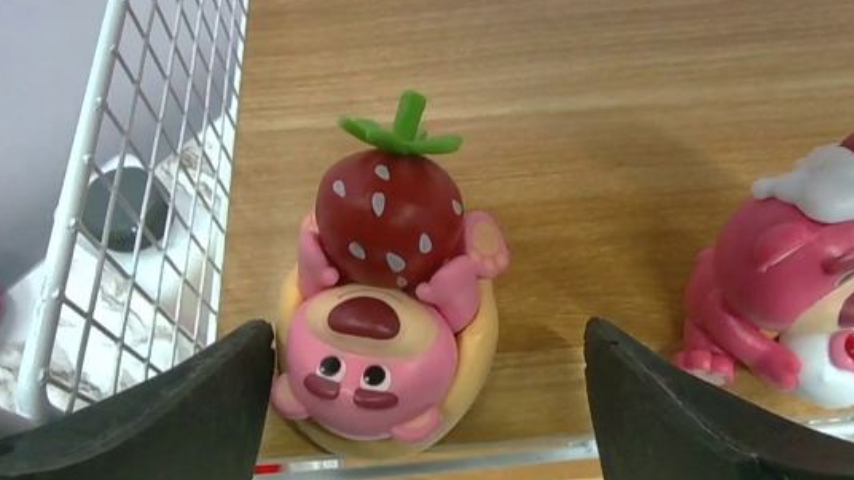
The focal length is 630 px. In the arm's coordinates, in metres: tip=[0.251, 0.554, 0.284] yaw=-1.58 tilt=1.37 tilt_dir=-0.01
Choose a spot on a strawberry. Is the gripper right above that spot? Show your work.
Strawberry: pixel (389, 217)
Going straight down, the gripper lands at: (426, 335)
Offset right in the picture ≈ -0.007 m
Offset up in the picture ≈ 0.010 m
Picture right, in the arm's axes = (cos(yaw), sin(yaw)) = (cos(-1.58), sin(-1.58)) = (-0.009, -1.000)
Picture up, in the arm's axes = (-sin(yaw), cos(yaw)) = (1.000, -0.009)
Move = offset right * picture right + offset up * picture up = -0.007 * (-0.009, -1.000) + 0.010 * (1.000, -0.009) = (0.010, 0.007) m
Goal = tip + move = (0.251, 0.554) + (0.010, 0.007) = (0.261, 0.561) m
Distance to move = sqrt(0.010^2 + 0.007^2) = 0.012 m
Lined up (within 0.02 m)? 0.012 < 0.02, so yes
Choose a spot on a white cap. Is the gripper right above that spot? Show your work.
White cap: pixel (819, 185)
Going straight down, the gripper lands at: (426, 335)
Offset right in the picture ≈ 0.072 m
Offset up in the picture ≈ 0.009 m
Picture right, in the arm's axes = (cos(yaw), sin(yaw)) = (cos(-1.58), sin(-1.58)) = (-0.009, -1.000)
Picture up, in the arm's axes = (-sin(yaw), cos(yaw)) = (1.000, -0.009)
Move = offset right * picture right + offset up * picture up = 0.072 * (-0.009, -1.000) + 0.009 * (1.000, -0.009) = (0.008, -0.072) m
Goal = tip + move = (0.251, 0.554) + (0.008, -0.072) = (0.259, 0.482) m
Distance to move = sqrt(0.008^2 + (-0.072)^2) = 0.072 m
Lined up (within 0.02 m)? 0.072 >= 0.02, so no
